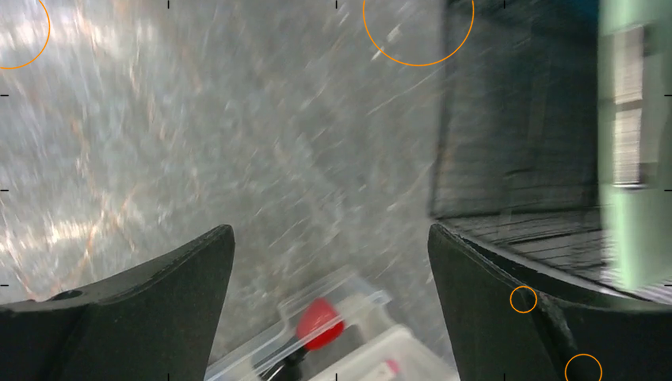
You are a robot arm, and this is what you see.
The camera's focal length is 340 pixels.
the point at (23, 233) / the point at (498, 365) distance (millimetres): 278
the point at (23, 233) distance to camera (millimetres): 220
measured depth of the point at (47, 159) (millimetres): 220
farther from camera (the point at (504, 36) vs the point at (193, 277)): point at (504, 36)
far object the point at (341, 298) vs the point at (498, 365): point at (341, 298)
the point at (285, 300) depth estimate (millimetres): 305
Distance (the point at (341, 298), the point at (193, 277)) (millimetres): 241
